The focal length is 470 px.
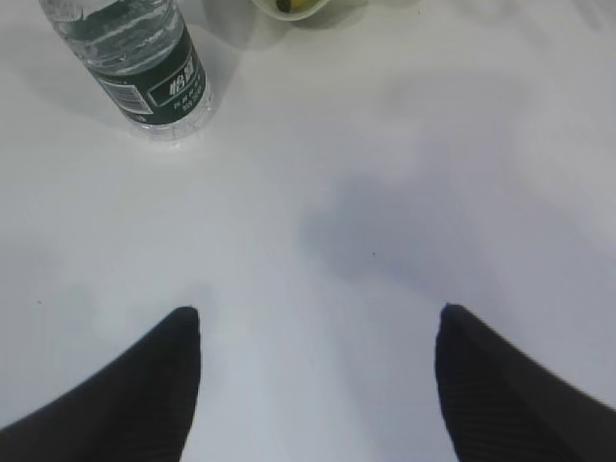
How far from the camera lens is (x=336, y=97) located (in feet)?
1.069

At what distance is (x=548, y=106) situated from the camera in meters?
0.320

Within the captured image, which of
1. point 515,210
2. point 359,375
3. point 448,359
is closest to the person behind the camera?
point 448,359

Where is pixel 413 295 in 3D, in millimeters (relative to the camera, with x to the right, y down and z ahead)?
(64, 39, 287)

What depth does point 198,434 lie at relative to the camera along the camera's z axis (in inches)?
10.64

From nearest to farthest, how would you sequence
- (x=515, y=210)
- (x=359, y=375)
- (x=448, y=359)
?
(x=448, y=359) < (x=359, y=375) < (x=515, y=210)

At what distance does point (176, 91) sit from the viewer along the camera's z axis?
0.268 metres

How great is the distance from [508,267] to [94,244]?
257mm

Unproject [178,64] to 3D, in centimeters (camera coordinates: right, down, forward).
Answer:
(-7.0, -9.0, 25.4)

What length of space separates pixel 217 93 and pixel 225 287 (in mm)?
137

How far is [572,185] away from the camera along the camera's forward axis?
0.999 ft

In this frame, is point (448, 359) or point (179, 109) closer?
point (448, 359)

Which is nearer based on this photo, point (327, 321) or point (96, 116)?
point (327, 321)

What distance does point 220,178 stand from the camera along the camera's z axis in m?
0.311

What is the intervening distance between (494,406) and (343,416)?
0.197 meters

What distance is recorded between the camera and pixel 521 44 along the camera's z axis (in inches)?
13.17

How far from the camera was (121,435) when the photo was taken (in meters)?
0.076

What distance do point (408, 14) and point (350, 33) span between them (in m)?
0.045

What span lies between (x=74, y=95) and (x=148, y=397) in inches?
11.94

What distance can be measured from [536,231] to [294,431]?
18.8 cm

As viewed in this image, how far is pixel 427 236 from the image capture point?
0.974 feet

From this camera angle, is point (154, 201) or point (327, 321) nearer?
point (327, 321)

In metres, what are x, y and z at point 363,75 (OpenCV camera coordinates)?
(0.039, -0.109, 0.330)
